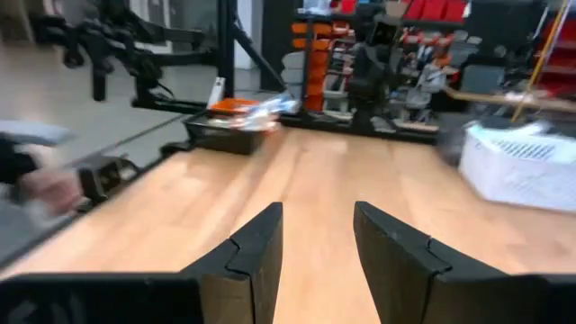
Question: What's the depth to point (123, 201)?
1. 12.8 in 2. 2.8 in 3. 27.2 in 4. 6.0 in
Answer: 1

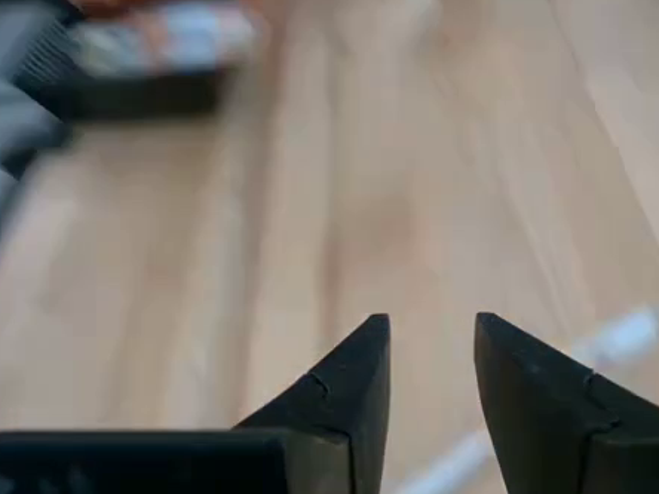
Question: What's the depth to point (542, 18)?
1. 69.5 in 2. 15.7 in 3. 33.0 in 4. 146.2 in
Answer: 2

